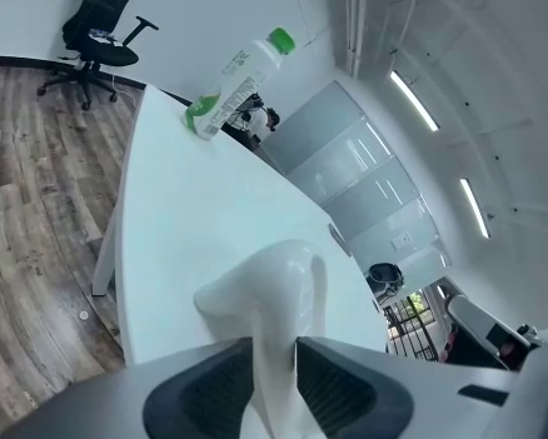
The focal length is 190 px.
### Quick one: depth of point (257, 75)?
Looks like 0.22 m.

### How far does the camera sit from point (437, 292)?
About 5.42 m from the camera.

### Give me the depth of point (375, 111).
Somewhere near 3.69 m.

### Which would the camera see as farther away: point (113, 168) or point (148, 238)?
Point (113, 168) sits farther back.

